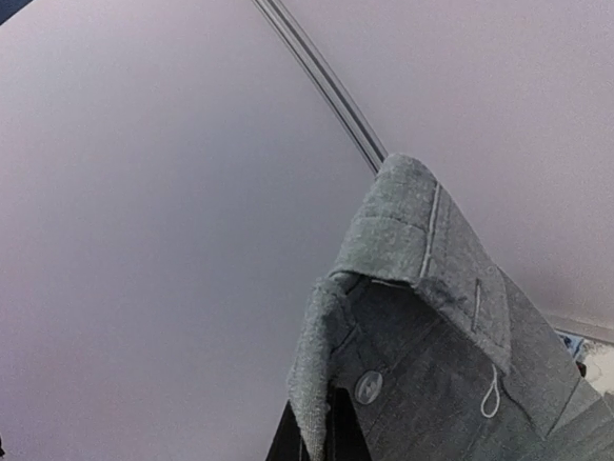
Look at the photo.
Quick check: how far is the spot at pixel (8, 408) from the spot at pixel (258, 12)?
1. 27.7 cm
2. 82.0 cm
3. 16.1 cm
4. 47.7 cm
2
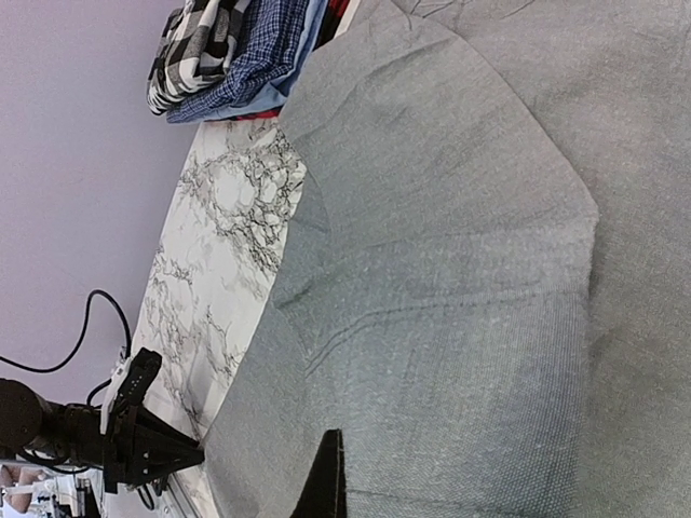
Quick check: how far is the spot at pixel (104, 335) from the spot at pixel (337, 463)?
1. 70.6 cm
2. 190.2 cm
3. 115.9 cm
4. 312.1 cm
1
